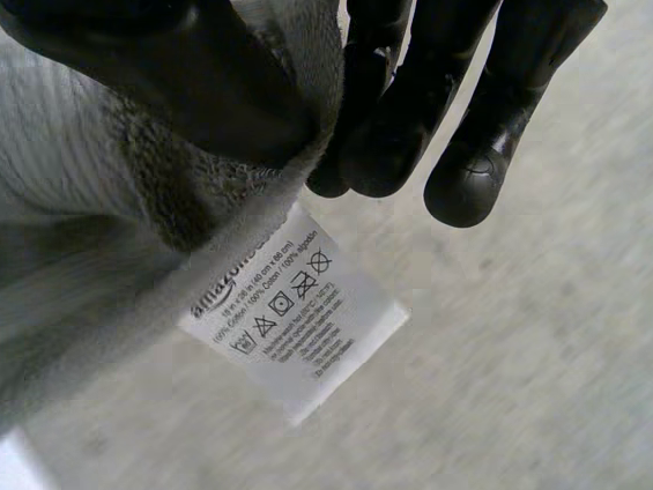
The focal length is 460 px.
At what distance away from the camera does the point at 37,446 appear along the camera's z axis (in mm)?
571

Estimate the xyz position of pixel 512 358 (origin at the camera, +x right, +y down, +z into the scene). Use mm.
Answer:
(233, 142, 577)

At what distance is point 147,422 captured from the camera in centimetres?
57.4

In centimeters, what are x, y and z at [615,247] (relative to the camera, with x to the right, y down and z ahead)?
(37.7, 0.4, 59.8)

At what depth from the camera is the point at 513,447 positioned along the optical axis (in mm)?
562

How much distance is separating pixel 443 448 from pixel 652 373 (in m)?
0.28

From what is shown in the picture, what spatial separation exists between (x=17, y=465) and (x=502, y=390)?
1.934 feet

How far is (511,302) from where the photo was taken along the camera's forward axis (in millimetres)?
588

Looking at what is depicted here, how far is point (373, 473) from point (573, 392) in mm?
266

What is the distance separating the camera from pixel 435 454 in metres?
0.56

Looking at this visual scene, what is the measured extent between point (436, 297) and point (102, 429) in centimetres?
45.6

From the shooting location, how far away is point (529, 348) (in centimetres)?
57.9

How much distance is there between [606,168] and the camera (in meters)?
0.61

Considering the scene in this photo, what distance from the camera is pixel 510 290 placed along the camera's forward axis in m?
0.59
